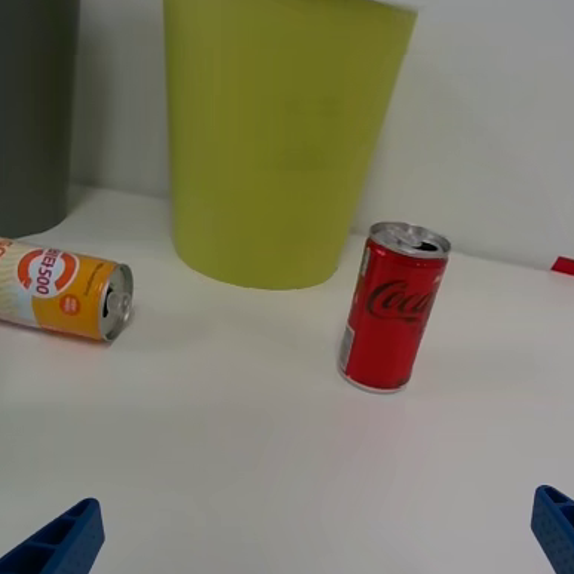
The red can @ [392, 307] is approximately 0.05m in width.
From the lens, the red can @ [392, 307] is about 0.36m away.
